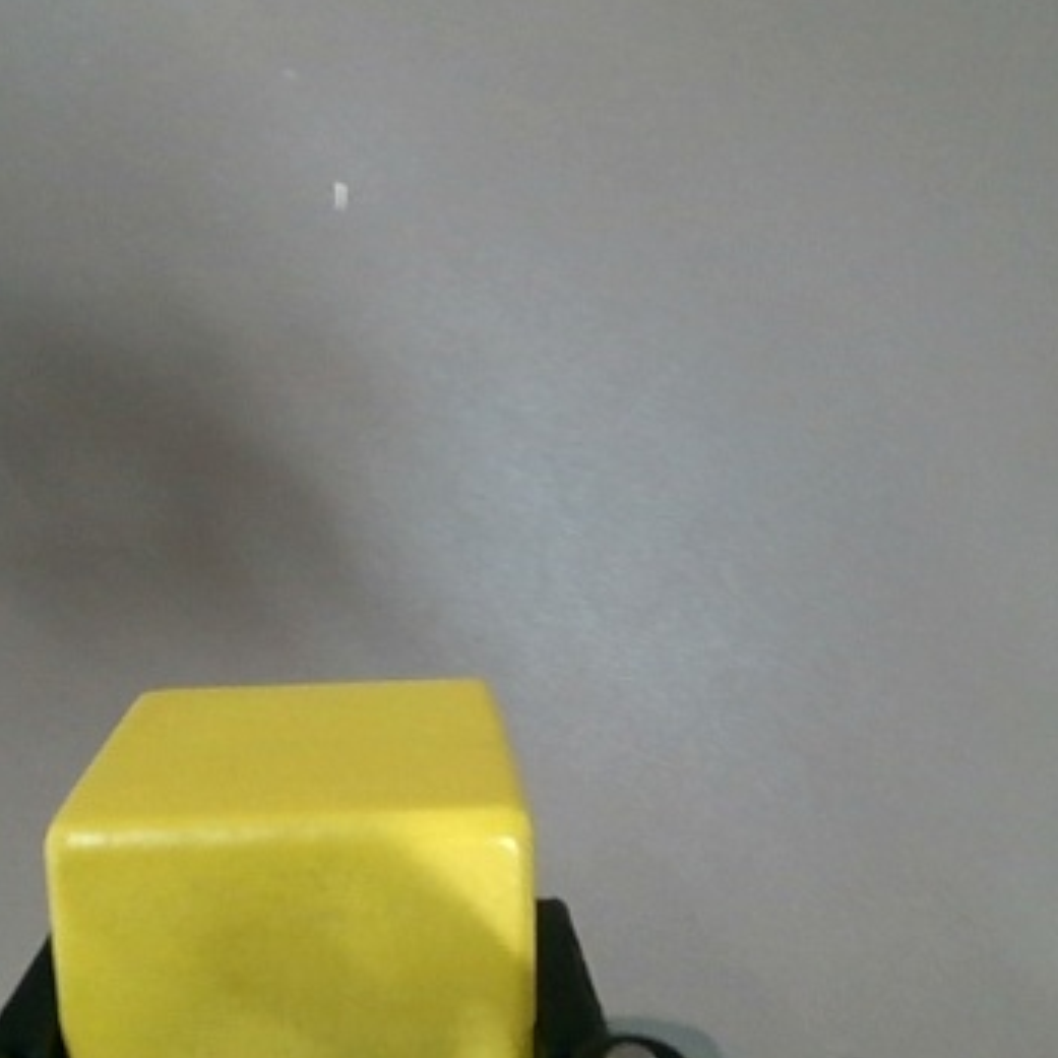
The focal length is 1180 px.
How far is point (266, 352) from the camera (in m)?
0.283
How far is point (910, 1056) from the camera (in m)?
0.312
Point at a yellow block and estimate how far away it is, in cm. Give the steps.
Position in the image: (297, 894)
Edge pixels: (59, 971), (532, 958)
Size in pixels = √((532 - 59)² + (971 - 958)²) = 473 px
True size ≈ 4.8 cm
Depth = focal length · true size / size in pixels = 1180 · 4.8 / 473 = 12.0 cm
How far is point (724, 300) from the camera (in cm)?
28.8
